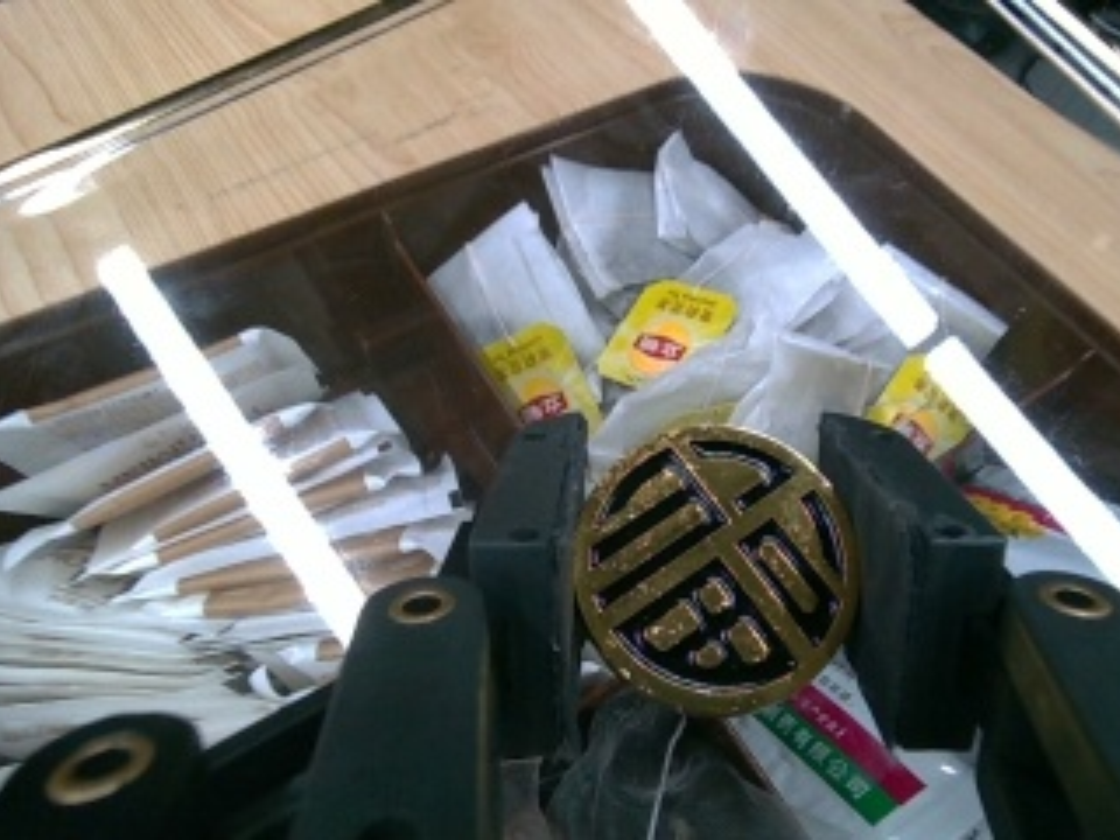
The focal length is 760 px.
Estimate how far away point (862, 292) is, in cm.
19.3
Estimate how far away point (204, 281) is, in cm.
17.1
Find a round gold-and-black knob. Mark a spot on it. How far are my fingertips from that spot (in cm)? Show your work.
Where the fingertips would meet: at (699, 464), depth ≈ 11.2 cm
Round gold-and-black knob: at (712, 572), depth ≈ 8.0 cm
Forward = object depth - fingertip depth = 8.0 - 11.2 = -3.2 cm
Right of the fingertips ≈ -0.1 cm
Down from the fingertips ≈ 0.9 cm
Distance = sqrt(forward^2 + right^2 + down^2) = sqrt((-3.2)^2 + (-0.1)^2 + 0.9^2) = 3.3 cm
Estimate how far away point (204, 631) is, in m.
0.140
